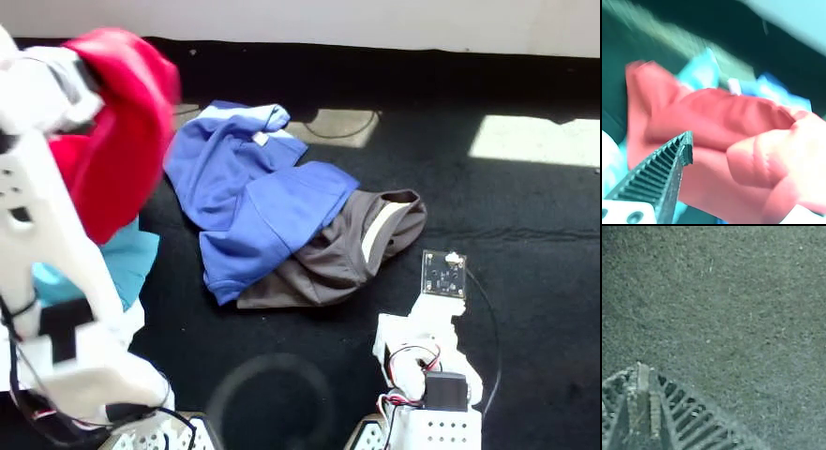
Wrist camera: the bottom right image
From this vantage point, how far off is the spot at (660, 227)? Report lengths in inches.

Roughly 5.4 in.

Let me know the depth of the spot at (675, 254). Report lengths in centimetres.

Roughly 13.8 cm.

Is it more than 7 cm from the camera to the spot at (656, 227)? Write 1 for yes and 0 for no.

1

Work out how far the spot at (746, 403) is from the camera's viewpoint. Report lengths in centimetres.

Roughly 13.5 cm.

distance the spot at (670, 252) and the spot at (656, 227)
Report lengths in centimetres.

Roughly 0.9 cm.

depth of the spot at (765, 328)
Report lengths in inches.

Roughly 5.4 in.

